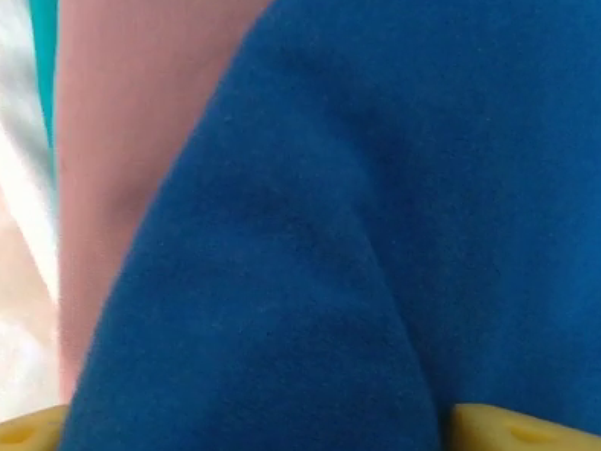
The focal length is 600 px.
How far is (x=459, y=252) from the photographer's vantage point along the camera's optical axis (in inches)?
3.75

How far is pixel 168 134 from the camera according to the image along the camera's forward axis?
100 millimetres

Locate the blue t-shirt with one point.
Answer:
[511,142]

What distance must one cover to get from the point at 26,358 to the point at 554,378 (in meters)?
0.14

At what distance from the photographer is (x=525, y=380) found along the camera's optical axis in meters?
0.10

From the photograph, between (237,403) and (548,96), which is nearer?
(237,403)

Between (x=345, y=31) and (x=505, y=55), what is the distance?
28 millimetres

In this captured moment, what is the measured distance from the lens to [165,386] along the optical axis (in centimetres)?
6.9

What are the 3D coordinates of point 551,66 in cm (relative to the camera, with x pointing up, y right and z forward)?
(2.7, 4.2, 10.1)

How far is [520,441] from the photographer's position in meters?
0.08

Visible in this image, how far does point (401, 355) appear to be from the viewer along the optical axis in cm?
8.1

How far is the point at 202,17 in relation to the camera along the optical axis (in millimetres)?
101

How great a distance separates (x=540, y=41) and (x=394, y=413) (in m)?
0.07

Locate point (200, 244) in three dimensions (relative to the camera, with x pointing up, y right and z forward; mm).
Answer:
(-2, -13, 77)

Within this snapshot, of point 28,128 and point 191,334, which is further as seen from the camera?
point 28,128

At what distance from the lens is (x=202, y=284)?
0.247 feet

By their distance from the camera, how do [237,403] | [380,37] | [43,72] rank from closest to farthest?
[237,403] → [380,37] → [43,72]
